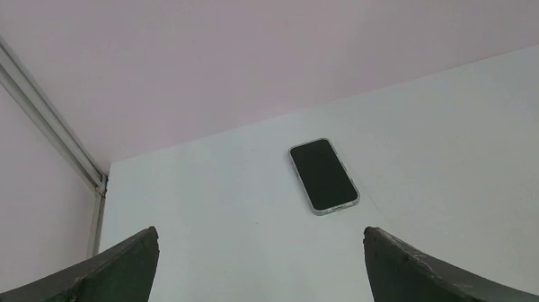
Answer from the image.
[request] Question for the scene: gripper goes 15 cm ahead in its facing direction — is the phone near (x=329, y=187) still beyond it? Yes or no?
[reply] Yes
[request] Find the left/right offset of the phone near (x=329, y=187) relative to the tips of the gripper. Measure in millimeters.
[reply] Right by 104 mm
